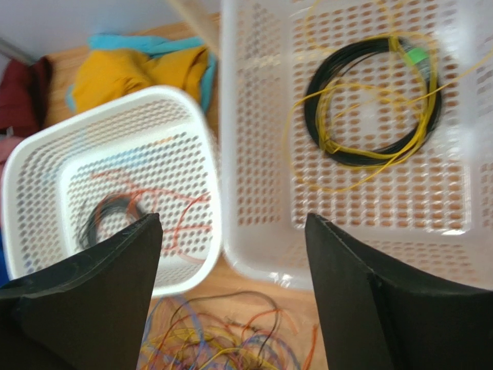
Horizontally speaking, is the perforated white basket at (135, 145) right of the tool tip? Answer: no
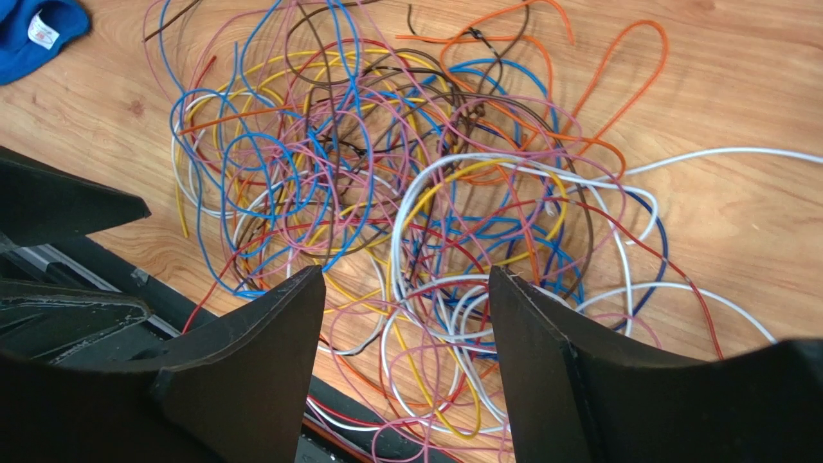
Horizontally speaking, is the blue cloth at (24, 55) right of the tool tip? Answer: no
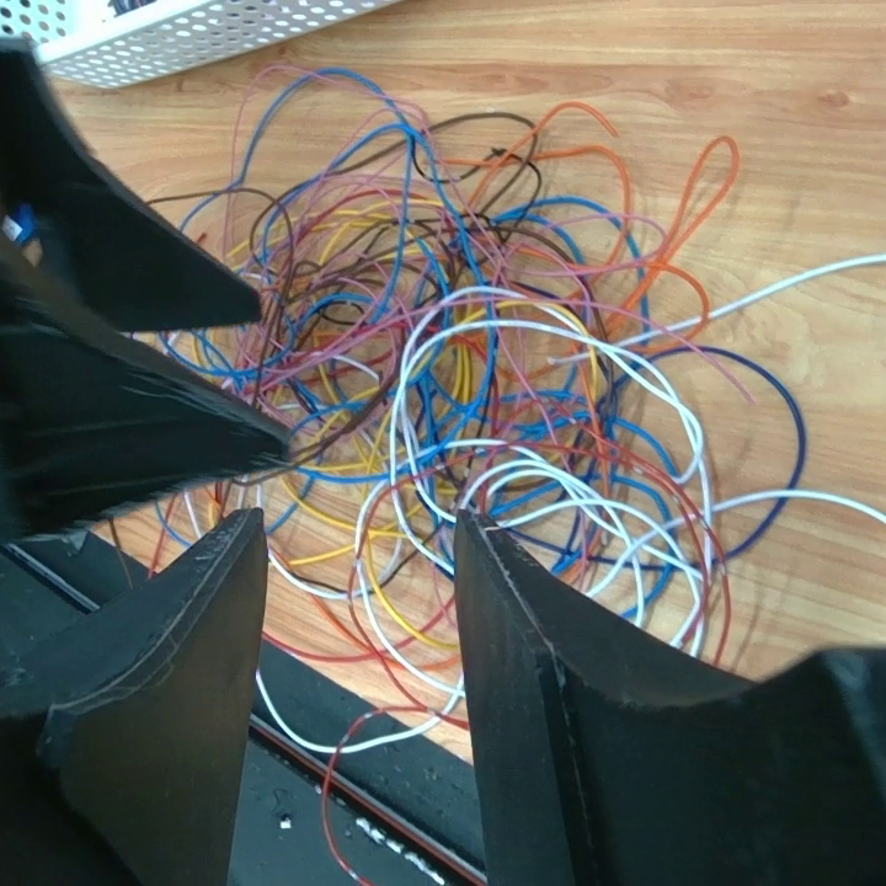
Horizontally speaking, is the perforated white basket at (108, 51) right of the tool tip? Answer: no
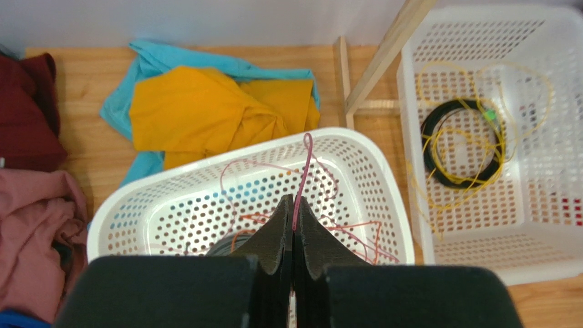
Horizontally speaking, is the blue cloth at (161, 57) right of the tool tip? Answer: no
